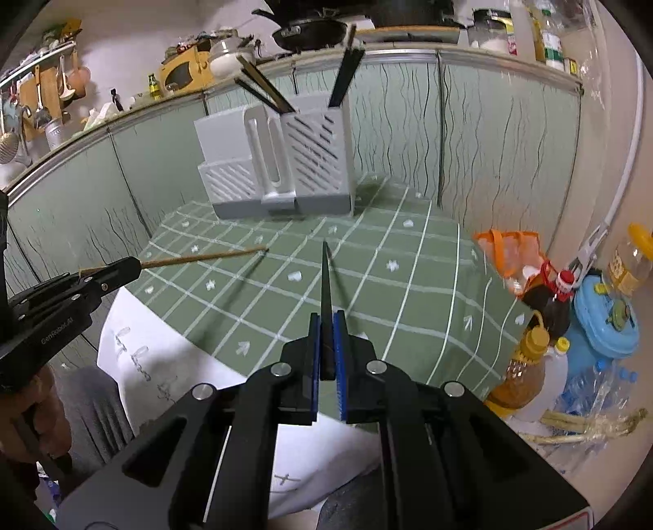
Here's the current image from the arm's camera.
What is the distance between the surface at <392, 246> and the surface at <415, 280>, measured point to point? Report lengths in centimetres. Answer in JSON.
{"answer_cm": 6.5}

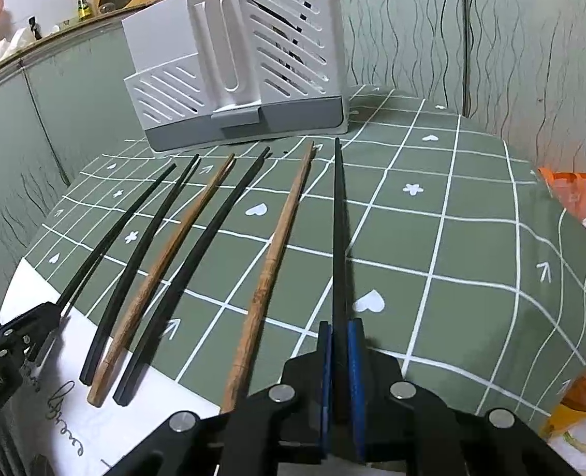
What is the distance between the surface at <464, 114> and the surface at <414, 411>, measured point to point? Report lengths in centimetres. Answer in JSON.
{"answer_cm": 70.9}

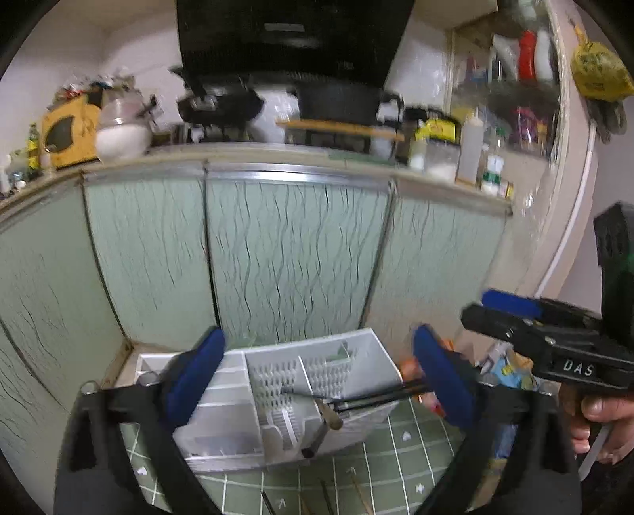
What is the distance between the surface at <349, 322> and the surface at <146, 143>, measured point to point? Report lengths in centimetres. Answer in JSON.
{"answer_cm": 82.9}

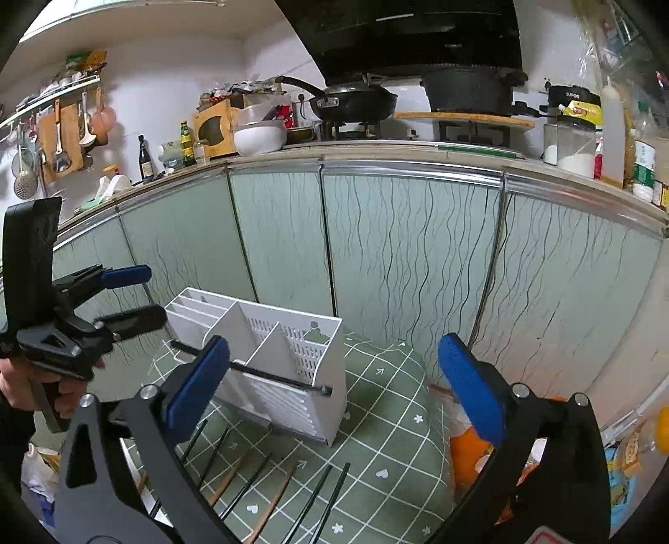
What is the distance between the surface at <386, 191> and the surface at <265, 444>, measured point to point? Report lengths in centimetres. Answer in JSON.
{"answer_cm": 55.0}

